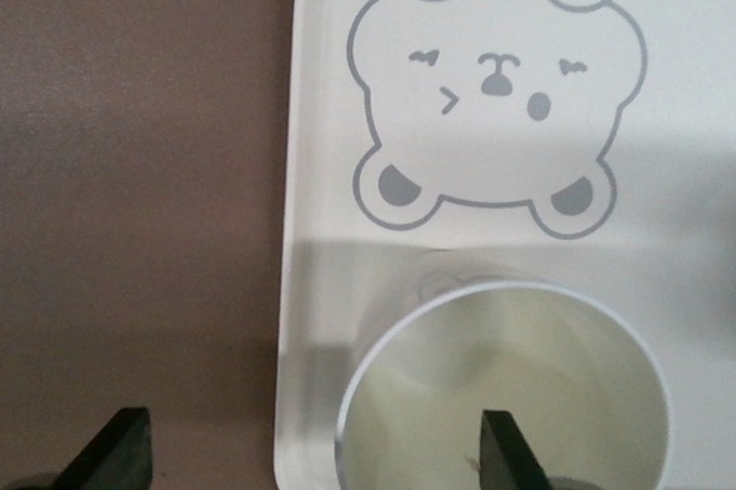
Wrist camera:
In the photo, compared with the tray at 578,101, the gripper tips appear lower.
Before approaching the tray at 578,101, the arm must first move 8.9 cm to the right and 10.2 cm up.
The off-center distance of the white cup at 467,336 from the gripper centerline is 5.2 cm to the right.
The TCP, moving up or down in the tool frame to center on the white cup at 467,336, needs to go 1.8 cm up.
